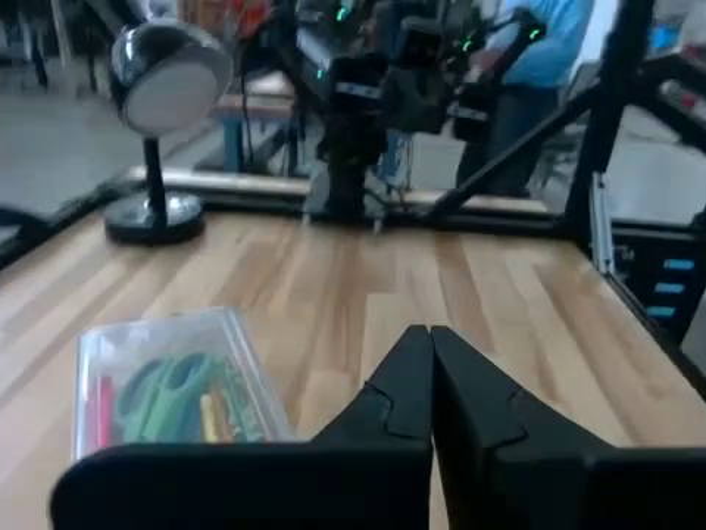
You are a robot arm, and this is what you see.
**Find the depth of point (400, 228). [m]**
0.735m

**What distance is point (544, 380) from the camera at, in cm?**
42.8cm

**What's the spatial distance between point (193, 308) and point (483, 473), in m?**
0.486m

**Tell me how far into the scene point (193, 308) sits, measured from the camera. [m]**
0.512m

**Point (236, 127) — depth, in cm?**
170.8cm

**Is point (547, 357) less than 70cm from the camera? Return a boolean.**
True

